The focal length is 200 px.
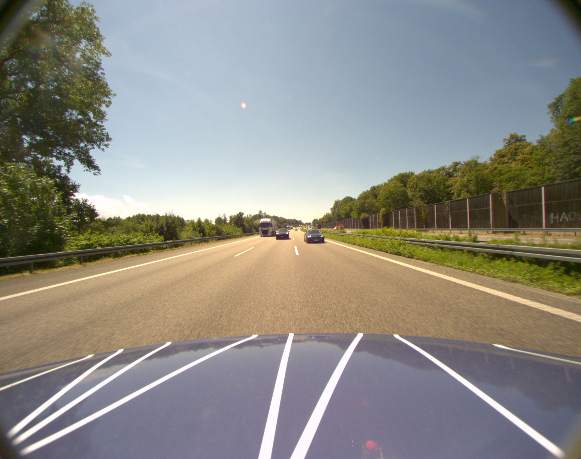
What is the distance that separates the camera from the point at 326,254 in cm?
1269

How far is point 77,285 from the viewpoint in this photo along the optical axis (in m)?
6.74

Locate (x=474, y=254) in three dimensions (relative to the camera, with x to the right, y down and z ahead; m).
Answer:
(6.78, 0.83, 7.58)

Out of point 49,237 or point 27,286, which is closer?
point 27,286

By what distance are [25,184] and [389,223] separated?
63130 mm

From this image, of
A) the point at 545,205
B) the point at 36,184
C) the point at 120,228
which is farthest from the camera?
the point at 545,205

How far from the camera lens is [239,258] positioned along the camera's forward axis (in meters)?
11.8

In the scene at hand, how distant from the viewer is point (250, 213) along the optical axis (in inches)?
2710

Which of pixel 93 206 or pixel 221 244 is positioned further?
pixel 93 206

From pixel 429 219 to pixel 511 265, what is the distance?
132ft

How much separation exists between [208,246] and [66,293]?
16260mm

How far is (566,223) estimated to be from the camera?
66.0ft

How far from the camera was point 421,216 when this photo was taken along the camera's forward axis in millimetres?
42478

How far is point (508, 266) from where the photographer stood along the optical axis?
663 cm

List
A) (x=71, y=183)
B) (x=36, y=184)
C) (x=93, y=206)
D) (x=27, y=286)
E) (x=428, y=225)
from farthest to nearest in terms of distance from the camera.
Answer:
1. (x=428, y=225)
2. (x=93, y=206)
3. (x=71, y=183)
4. (x=36, y=184)
5. (x=27, y=286)

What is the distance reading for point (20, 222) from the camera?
9.85 meters

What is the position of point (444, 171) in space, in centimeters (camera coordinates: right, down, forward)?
(5181, -2027, 6912)

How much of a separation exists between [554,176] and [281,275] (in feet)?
145

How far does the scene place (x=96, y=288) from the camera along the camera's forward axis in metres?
6.40

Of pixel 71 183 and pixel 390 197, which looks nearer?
pixel 71 183

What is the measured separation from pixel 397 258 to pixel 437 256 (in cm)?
174

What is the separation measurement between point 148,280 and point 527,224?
36.6 meters

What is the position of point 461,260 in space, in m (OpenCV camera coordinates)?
(6.35, 1.09, 7.62)
